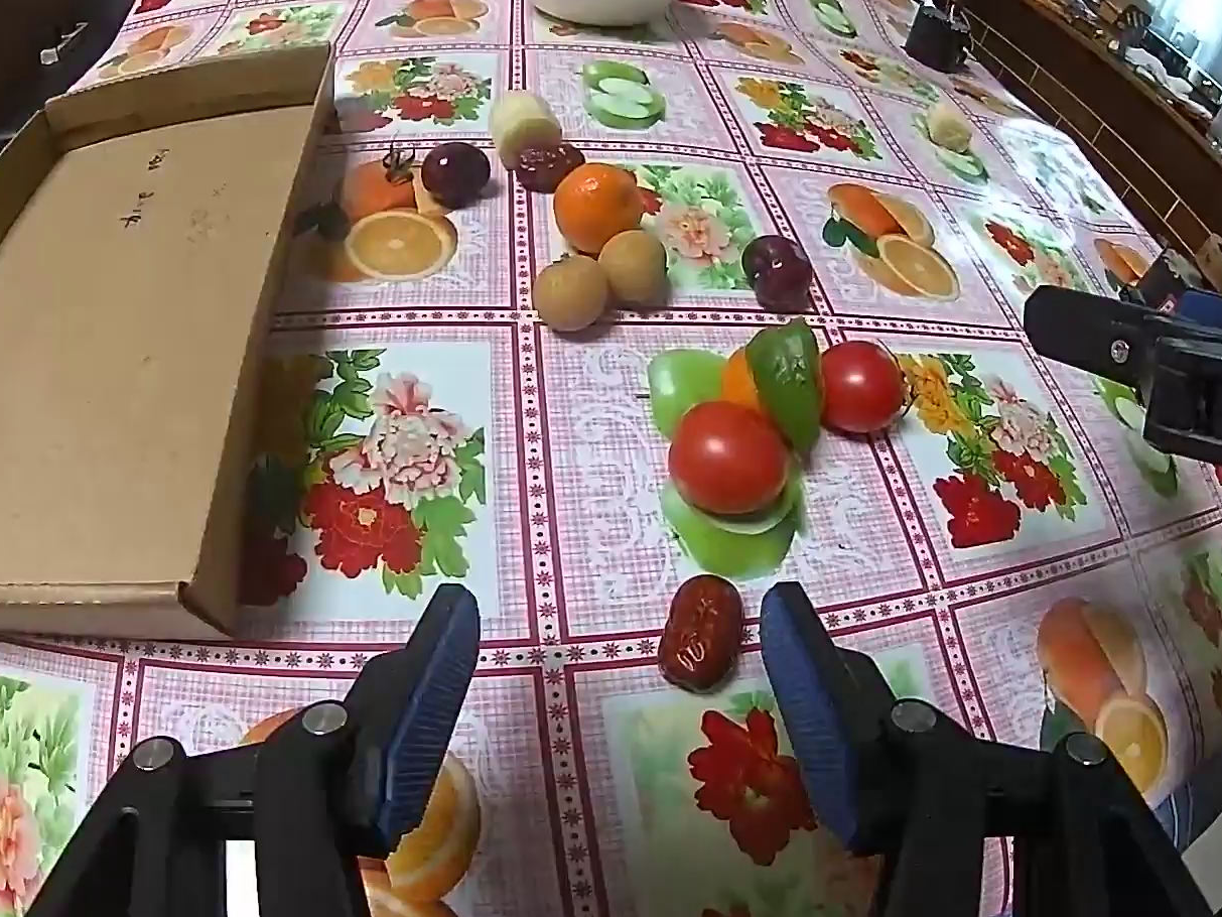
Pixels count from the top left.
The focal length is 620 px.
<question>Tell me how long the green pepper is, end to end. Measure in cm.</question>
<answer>Roughly 4.0 centimeters.</answer>
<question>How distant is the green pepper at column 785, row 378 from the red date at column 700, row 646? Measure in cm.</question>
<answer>Roughly 8.0 centimeters.</answer>
